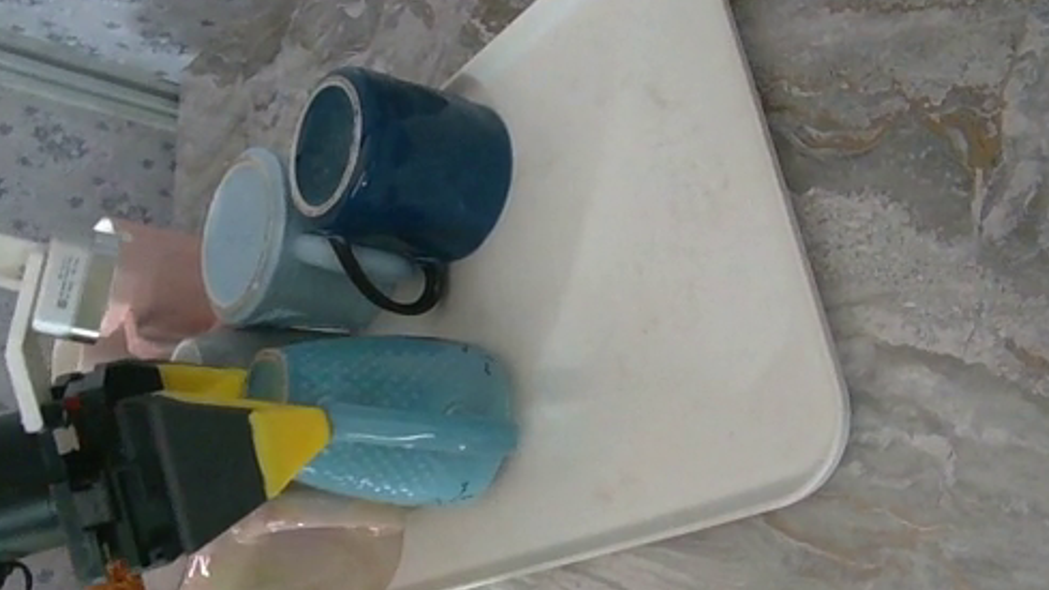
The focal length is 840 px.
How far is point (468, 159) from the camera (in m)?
0.422
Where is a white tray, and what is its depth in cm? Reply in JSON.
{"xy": [642, 286], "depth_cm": 36.3}
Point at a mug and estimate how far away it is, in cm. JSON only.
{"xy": [397, 168], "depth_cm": 39.7}
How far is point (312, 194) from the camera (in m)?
0.418
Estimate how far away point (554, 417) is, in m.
0.394
